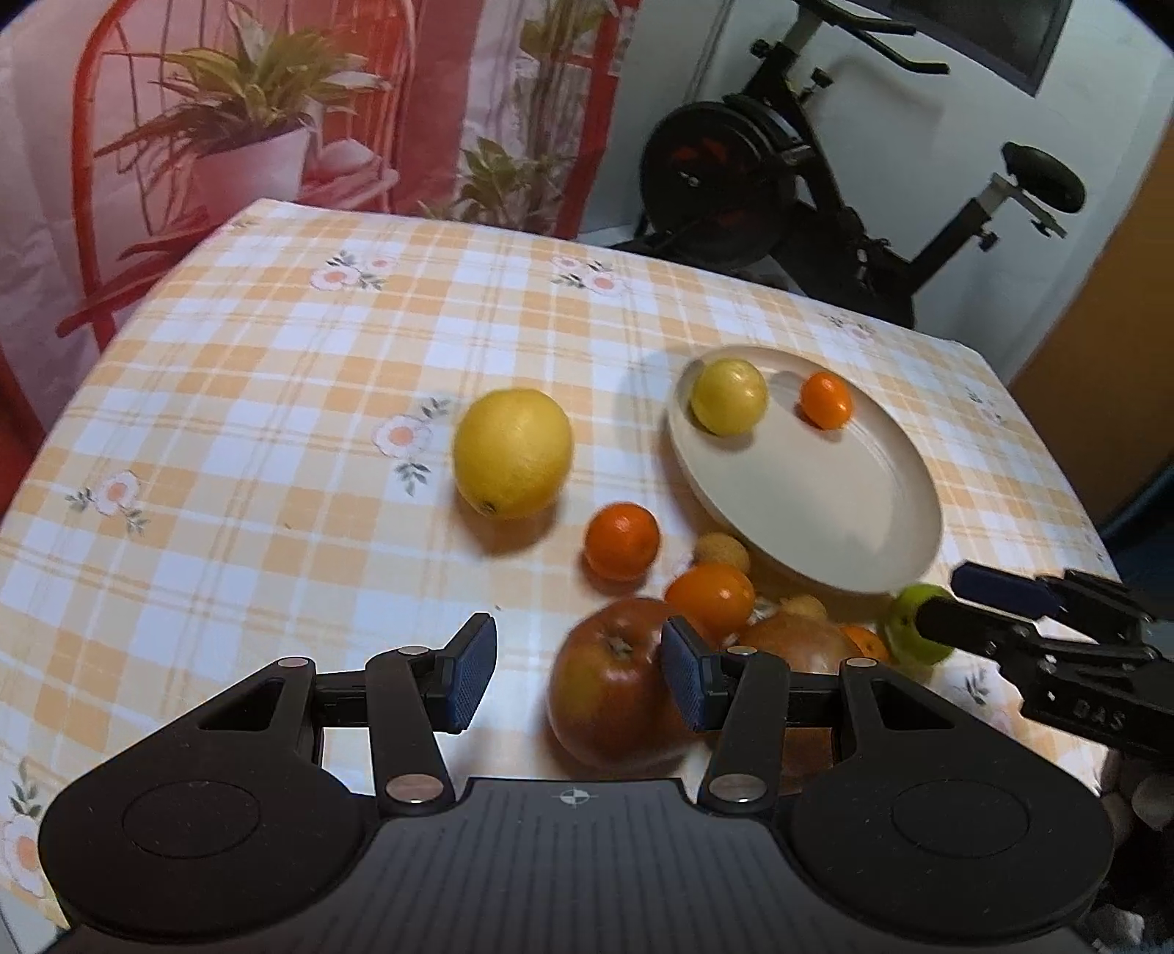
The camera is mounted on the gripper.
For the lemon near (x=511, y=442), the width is 5 cm.
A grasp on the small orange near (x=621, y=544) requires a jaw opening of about 3 cm.
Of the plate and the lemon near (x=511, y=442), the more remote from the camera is the plate.
